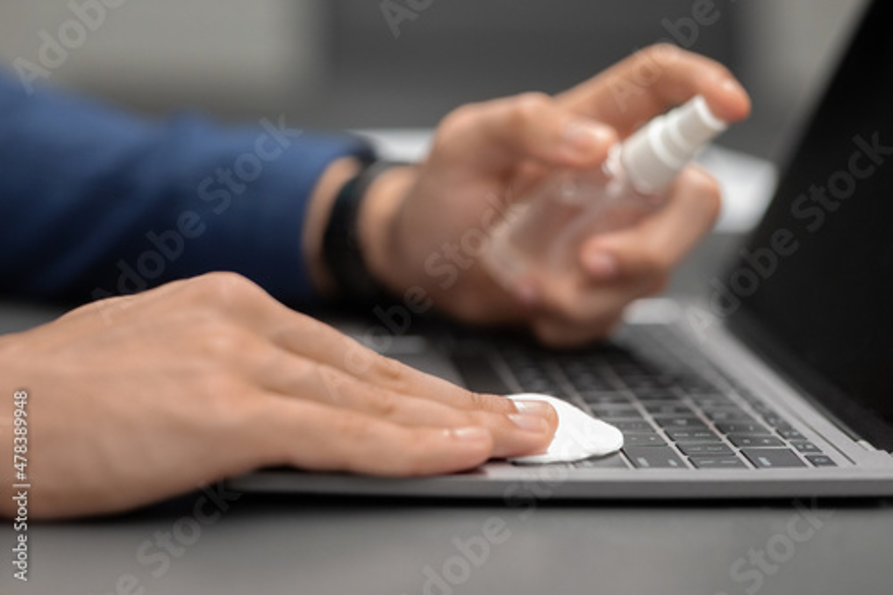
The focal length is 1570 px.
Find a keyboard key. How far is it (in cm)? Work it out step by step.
Position in the image: (772, 458)
Edges: (742, 452), (802, 461)
Apparent size = sqrt((802 - 742)**2 + (461 - 452)**2) = 61 px
Physical size ~ 1.9 cm
Depth = focal length * physical size / apparent size = 1570 * 1.9 / 61 = 48.9 cm
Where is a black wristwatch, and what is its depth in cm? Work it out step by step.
Position in the image: (349, 238)
Edges: (349, 301), (365, 161)
Apparent size = sqrt((365 - 349)**2 + (301 - 161)**2) = 141 px
Physical size ~ 6.6 cm
Depth = focal length * physical size / apparent size = 1570 * 6.6 / 141 = 73.5 cm
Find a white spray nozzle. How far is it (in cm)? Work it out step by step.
Position in the image: (668, 143)
Edges: (629, 175), (709, 109)
Apparent size = sqrt((709 - 629)**2 + (175 - 109)**2) = 104 px
Physical size ~ 4.0 cm
Depth = focal length * physical size / apparent size = 1570 * 4.0 / 104 = 60.4 cm
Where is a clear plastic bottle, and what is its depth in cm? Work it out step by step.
Position in the image: (597, 197)
Edges: (492, 274), (713, 115)
Apparent size = sqrt((713 - 492)**2 + (274 - 115)**2) = 272 px
Physical size ~ 11.4 cm
Depth = focal length * physical size / apparent size = 1570 * 11.4 / 272 = 65.8 cm
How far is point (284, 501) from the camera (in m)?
0.483
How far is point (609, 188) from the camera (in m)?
0.645
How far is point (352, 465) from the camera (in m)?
0.470
